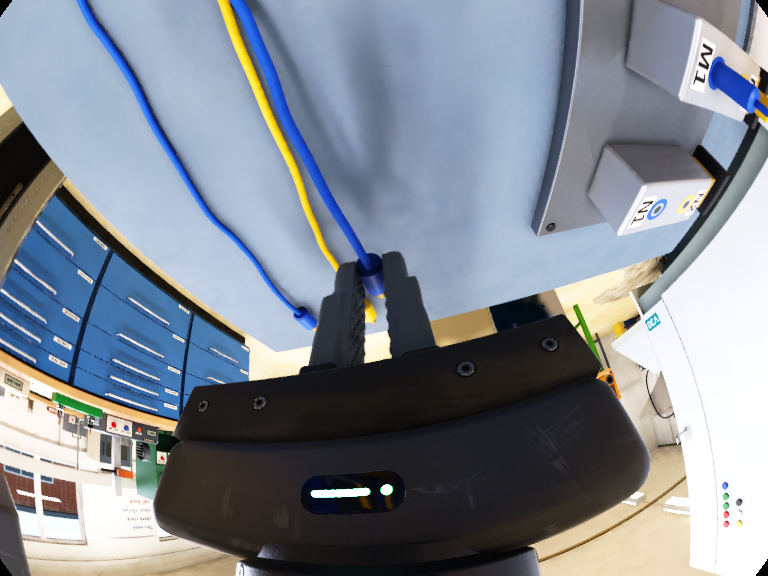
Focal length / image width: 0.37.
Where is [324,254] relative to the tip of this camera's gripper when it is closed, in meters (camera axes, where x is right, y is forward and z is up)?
(-0.034, 0.033, 0.014)

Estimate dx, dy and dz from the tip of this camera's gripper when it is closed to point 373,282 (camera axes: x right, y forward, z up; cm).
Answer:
(0.0, -0.9, -0.5)

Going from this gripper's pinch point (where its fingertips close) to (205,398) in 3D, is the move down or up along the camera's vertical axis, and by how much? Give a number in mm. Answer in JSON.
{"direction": "down", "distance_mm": 40}

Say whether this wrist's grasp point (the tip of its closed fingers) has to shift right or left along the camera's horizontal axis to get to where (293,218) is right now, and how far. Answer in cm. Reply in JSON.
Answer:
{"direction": "left", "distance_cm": 4.8}

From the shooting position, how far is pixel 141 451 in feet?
3.333

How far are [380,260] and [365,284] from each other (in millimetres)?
16

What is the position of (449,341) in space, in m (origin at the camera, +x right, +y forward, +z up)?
(0.326, 1.368, -0.266)

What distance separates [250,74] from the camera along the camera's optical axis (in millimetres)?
82

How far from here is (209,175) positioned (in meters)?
0.120

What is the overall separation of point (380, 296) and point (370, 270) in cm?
3.3

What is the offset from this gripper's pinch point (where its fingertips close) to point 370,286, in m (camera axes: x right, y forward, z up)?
(-0.001, -0.005, -0.007)

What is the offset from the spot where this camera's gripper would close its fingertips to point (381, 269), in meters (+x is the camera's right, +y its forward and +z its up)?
(0.005, -0.012, 0.001)

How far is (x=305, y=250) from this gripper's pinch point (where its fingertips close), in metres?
0.059

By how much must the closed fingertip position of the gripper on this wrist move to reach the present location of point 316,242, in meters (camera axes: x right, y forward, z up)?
(-0.038, 0.027, 0.021)

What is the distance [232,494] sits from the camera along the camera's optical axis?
0.041m

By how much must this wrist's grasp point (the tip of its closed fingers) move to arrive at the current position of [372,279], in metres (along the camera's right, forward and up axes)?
(0.000, -0.011, -0.004)

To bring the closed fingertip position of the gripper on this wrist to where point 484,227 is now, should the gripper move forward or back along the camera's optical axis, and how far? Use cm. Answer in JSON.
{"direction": "forward", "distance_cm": 3.8}

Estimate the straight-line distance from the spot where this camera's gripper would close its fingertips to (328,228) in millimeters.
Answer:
44

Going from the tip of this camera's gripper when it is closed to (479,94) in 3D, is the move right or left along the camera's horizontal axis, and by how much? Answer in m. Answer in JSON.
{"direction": "right", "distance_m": 0.051}
